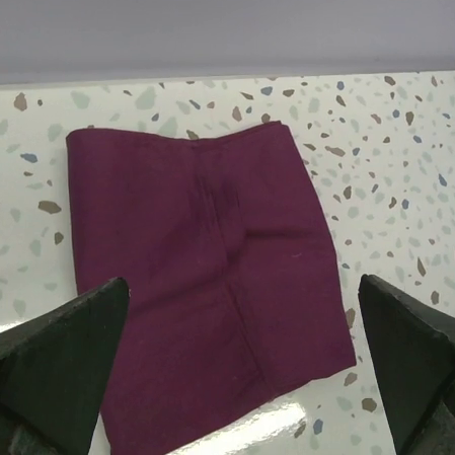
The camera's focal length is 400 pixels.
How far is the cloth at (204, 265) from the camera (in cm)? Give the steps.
True size ≈ 30.8 cm
Opposite edges: (181, 139), (234, 420)
Size in the image = √((234 - 181)² + (420 - 139)²) = 286 px
Distance = focal length · true size / size in the image = 400 · 30.8 / 286 = 43.1 cm
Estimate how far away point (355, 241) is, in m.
0.518
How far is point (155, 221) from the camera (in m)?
0.393
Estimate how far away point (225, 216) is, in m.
0.445
